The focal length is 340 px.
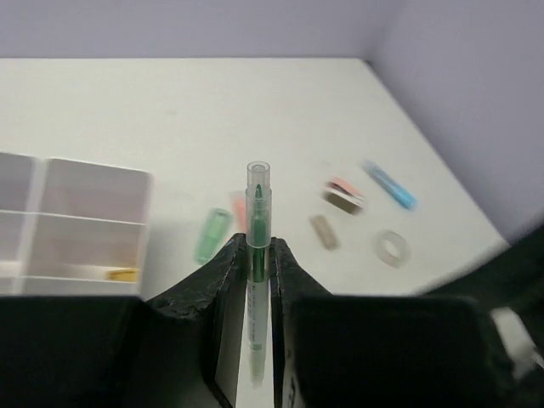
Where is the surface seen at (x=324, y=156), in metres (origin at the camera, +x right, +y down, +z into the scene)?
(0.095, -0.092, 0.609)

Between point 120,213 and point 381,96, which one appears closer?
point 120,213

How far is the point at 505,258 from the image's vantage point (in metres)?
0.14

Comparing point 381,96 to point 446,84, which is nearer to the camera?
point 446,84

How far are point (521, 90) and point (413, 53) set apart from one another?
25.4 cm

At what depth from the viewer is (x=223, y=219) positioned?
47.3 centimetres

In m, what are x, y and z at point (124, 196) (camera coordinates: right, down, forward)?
(-0.154, -0.011, 0.348)

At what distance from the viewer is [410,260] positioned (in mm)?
536

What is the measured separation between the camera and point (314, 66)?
30.16 inches

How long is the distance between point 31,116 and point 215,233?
12.48 inches

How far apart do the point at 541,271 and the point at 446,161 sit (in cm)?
67.6

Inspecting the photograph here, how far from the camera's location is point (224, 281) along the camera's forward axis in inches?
3.62

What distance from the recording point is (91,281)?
0.967 ft

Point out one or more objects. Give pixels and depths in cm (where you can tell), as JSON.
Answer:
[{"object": "small tan eraser block", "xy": [323, 232], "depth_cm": 50.3}, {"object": "clear tape ring", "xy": [391, 248]}, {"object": "blue marker", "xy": [390, 186], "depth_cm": 59.8}, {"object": "box", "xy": [94, 182], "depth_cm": 32.9}, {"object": "stubby orange-yellow marker", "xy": [121, 274], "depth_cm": 38.1}, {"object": "translucent green marker", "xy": [258, 229], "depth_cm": 12.7}]

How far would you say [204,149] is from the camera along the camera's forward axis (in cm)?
53.5

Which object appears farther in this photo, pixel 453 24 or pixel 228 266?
pixel 453 24

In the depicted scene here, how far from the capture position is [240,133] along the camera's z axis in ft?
1.90

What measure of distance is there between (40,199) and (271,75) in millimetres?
527
